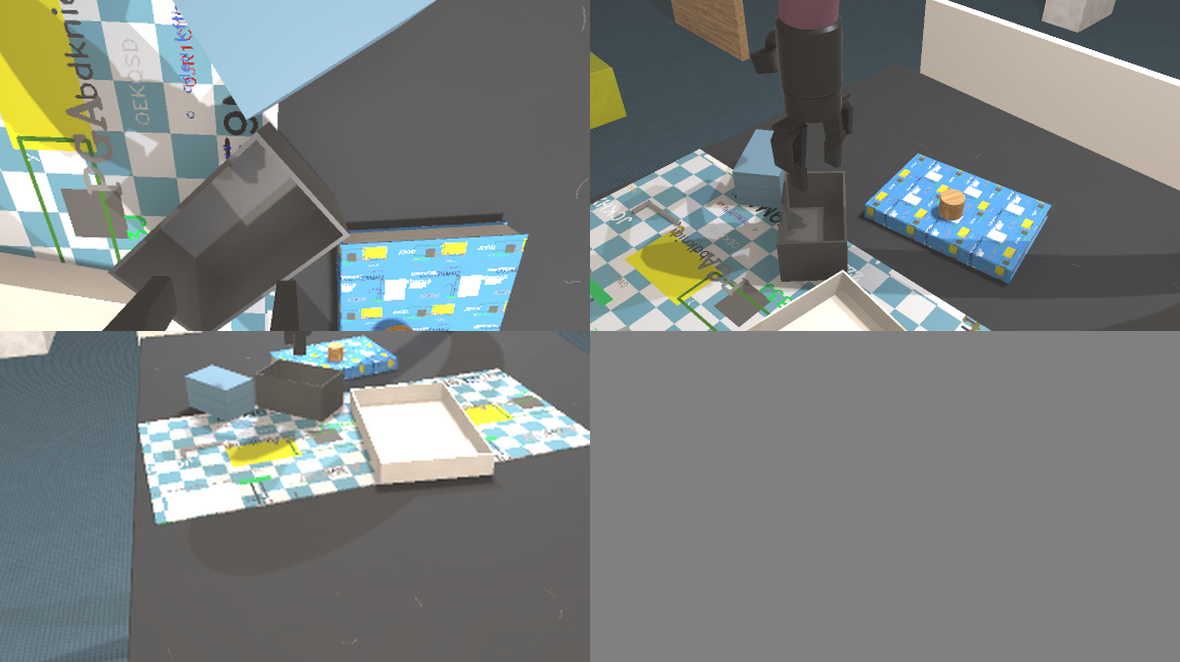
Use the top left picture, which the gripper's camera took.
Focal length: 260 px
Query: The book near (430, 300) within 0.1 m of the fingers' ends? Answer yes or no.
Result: no
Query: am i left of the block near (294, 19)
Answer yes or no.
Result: yes
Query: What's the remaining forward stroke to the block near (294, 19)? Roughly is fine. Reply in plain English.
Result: The approach-axis offset between the TCP and the block near (294, 19) is 0.04 m.
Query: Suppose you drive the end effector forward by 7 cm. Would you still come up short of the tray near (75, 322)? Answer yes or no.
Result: yes
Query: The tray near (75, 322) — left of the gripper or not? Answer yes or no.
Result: yes
